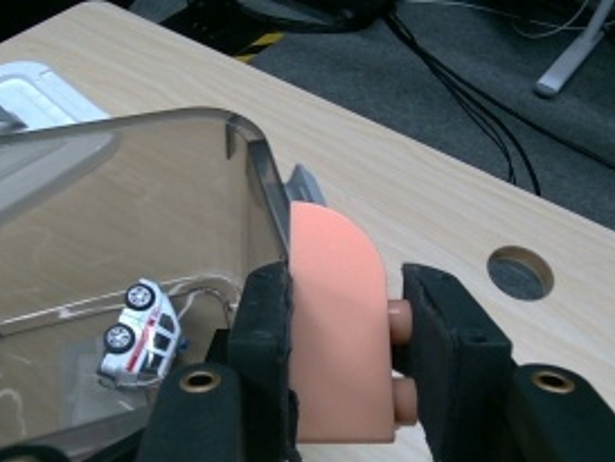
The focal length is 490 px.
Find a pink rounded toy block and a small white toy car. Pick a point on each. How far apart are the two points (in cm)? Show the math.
Pink rounded toy block: pixel (339, 327), depth ~ 9.4 cm
Small white toy car: pixel (138, 327), depth ~ 27.8 cm
Offset across the image ~ 10.3 cm
Depth offset = 27.8 - 9.4 = 18.4 cm
Straight-line distance = sqrt(offset across the image**2 + depth offset**2) = sqrt(10.3**2 + 18.4**2) = 21.1 cm
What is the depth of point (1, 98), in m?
0.445
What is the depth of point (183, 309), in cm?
33.4
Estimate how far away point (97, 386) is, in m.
0.299
